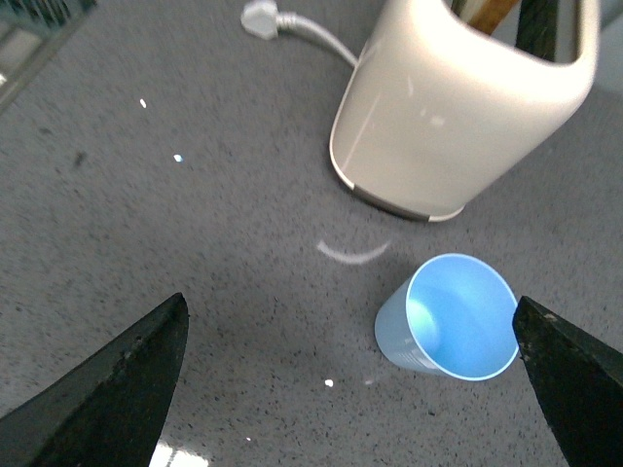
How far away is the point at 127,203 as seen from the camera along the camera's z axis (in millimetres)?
303

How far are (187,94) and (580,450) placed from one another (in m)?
0.367

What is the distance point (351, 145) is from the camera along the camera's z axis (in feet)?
0.975

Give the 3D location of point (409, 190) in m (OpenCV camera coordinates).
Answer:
(0.076, -0.038, 0.303)

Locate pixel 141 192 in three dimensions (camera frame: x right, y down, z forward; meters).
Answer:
(-0.135, -0.038, 0.309)

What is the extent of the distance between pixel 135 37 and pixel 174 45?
3.7 cm

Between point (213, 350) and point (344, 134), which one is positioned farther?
point (344, 134)

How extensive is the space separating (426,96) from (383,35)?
0.049m

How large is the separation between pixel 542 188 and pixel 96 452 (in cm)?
44.7

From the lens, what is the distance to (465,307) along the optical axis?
279mm

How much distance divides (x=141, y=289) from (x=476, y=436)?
273mm

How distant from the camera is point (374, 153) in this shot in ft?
0.934

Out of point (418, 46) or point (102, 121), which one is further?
point (102, 121)

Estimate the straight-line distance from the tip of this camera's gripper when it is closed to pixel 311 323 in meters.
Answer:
0.201

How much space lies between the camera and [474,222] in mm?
367

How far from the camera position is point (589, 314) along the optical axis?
0.355 meters

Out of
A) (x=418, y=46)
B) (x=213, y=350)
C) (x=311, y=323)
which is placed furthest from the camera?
(x=311, y=323)

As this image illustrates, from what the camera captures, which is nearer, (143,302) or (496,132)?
(496,132)

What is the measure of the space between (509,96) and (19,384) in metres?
0.339

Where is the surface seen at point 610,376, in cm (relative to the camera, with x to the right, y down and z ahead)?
(5.6, 2.6, 7.2)

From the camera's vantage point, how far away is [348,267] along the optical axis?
0.321 m

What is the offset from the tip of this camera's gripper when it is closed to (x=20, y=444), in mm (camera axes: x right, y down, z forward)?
(-51, 8, -46)

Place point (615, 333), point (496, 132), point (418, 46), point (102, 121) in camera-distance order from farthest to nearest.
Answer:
1. point (615, 333)
2. point (102, 121)
3. point (496, 132)
4. point (418, 46)

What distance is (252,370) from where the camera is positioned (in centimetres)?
27.6

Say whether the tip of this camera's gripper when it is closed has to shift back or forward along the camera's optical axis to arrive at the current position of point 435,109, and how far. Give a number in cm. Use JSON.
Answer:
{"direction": "forward", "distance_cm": 12.8}

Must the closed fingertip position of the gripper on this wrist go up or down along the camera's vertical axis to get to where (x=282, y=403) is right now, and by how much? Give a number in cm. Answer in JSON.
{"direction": "down", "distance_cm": 9.4}

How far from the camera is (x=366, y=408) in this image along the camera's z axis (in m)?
0.283
